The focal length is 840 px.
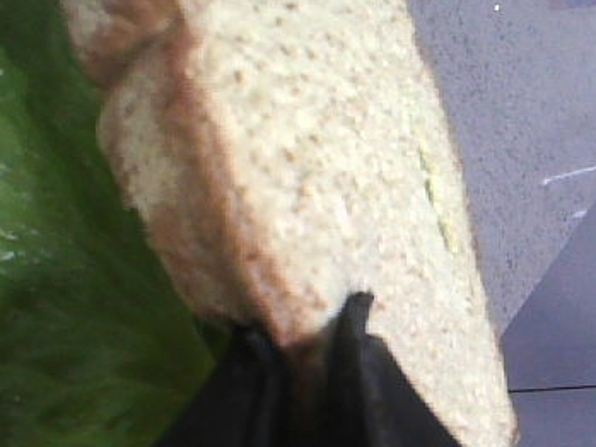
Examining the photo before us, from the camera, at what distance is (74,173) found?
0.151 metres

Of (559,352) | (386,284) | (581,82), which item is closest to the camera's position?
(386,284)

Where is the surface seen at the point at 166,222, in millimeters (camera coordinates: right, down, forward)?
(-17, 0, 111)

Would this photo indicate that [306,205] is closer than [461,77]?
Yes

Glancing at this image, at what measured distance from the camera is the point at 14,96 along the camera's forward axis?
0.472 feet

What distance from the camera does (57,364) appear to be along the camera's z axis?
148mm

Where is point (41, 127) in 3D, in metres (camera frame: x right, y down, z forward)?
(-0.045, -0.017, 0.148)

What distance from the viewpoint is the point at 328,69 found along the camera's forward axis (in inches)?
5.07

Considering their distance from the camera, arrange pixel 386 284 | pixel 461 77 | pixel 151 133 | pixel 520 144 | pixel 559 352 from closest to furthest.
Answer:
1. pixel 151 133
2. pixel 386 284
3. pixel 461 77
4. pixel 520 144
5. pixel 559 352

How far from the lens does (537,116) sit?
16.89 inches

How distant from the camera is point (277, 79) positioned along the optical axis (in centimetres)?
11.7

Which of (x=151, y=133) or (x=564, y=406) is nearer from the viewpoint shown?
(x=151, y=133)

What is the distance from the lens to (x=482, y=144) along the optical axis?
0.373 meters

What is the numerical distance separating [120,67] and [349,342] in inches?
1.89

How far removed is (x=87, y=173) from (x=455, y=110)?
0.235 meters

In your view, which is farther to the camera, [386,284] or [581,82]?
[581,82]

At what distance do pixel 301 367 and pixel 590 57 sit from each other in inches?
17.93

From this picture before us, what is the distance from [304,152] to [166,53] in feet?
0.081

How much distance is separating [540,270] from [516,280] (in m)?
0.027

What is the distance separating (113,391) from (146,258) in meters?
0.024

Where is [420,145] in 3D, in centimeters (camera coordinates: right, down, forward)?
(2.2, -1.4, 15.2)

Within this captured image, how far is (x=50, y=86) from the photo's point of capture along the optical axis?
5.95 inches

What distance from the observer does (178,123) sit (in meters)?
0.105
